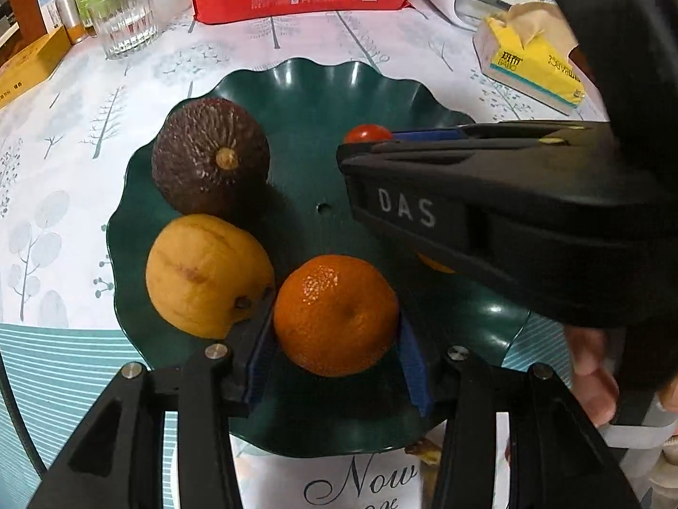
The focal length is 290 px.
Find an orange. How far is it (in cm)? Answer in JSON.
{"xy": [336, 309], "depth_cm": 9.5}
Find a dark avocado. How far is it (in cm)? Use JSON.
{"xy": [211, 156], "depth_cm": 10.4}
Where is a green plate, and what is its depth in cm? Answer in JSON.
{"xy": [306, 104], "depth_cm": 19.4}
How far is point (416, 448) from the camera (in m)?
0.093
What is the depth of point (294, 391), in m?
0.114
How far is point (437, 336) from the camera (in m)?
0.083
